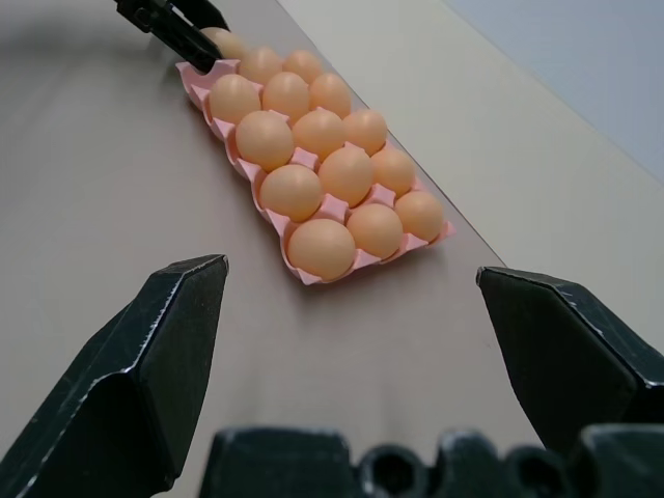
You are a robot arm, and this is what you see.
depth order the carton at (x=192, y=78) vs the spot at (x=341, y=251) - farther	the carton at (x=192, y=78)
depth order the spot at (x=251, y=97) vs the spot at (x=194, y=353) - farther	the spot at (x=251, y=97)
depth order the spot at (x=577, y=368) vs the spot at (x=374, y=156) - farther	the spot at (x=374, y=156)
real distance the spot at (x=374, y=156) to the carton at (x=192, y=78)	6.5 inches
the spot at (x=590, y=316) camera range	2.6 inches
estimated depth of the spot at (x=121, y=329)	2.5 inches
